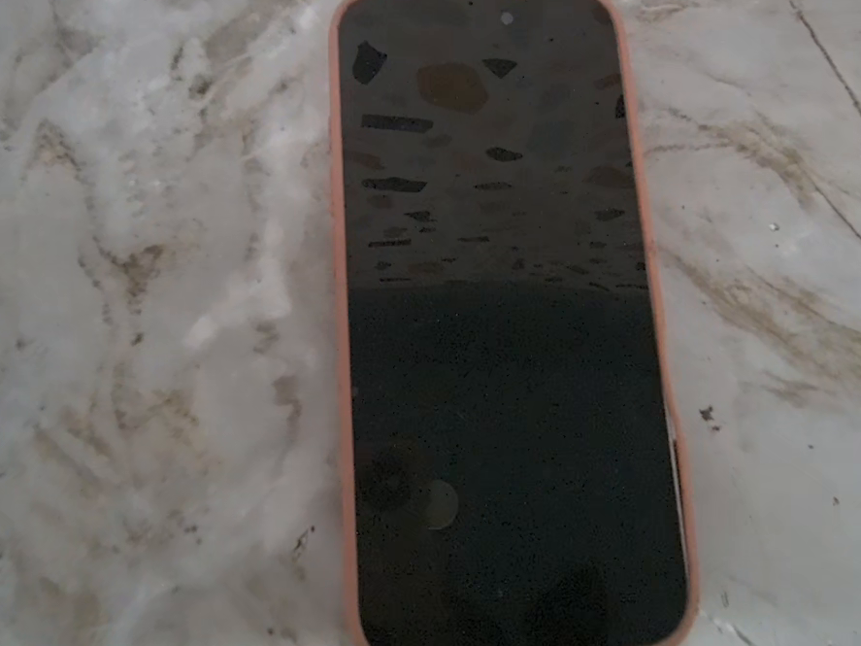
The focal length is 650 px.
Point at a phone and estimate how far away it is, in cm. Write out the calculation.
Position in the image: (511, 443)
Opposite edges: (339, 337), (660, 315)
Apparent size = √((660 - 339)² + (337 - 315)²) = 322 px
True size ≈ 7.4 cm
Depth = focal length × true size / apparent size = 650 × 7.4 / 322 = 14.9 cm
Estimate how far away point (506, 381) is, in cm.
14.6
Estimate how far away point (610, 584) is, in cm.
13.8
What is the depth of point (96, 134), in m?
0.162
